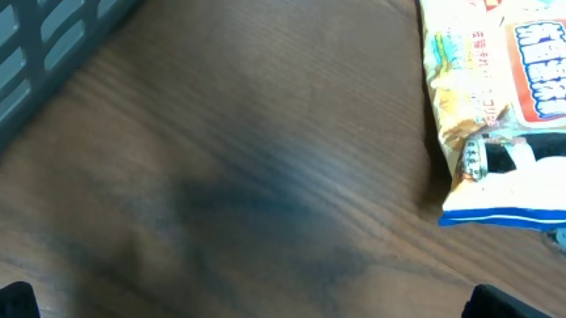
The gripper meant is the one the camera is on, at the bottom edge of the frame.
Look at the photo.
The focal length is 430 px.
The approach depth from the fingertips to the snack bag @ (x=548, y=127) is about 15cm.
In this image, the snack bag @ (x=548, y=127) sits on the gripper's right.
